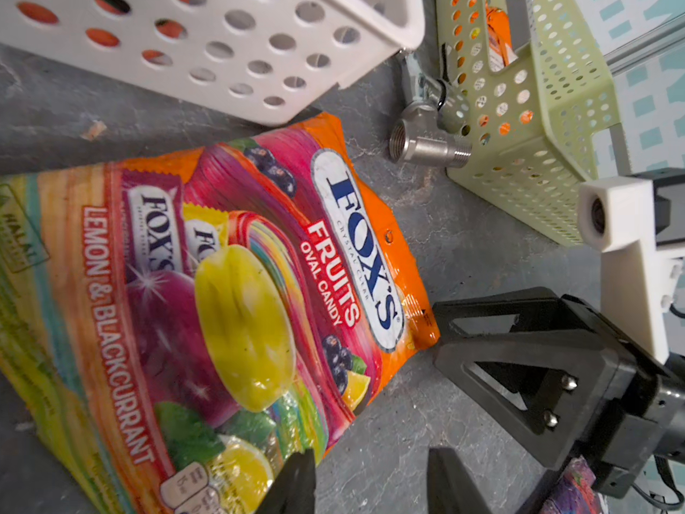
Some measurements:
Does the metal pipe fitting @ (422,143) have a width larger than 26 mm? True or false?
True.
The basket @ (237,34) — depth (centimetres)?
11.4 cm.
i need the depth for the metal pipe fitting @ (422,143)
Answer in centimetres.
22.7 cm.
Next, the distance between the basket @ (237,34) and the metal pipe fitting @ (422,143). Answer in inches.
5.4 in.
